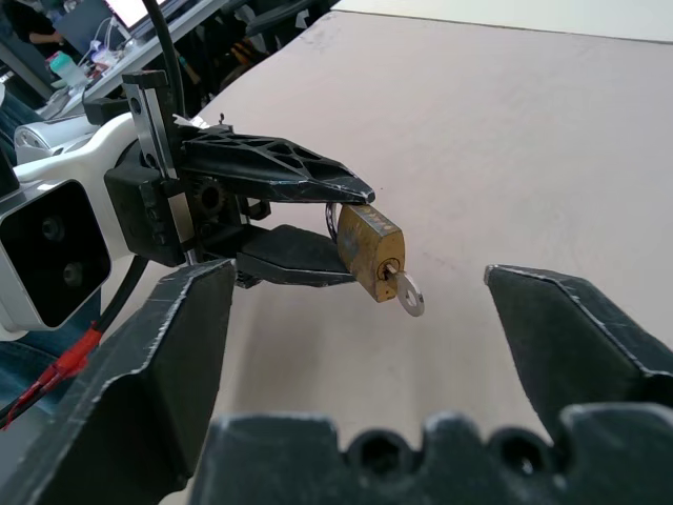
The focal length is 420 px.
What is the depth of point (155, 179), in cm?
14.5
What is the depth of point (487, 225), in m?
0.193
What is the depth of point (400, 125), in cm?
28.6
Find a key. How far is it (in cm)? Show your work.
Pixel: (405, 290)
Edge pixels: (391, 264), (421, 315)
Size in pixels = sqrt((421 - 391)**2 + (315 - 264)**2) = 59 px
Physical size ~ 1.8 cm
Distance from the camera = focal length * physical size / size in pixels = 420 * 1.8 / 59 = 12.8 cm
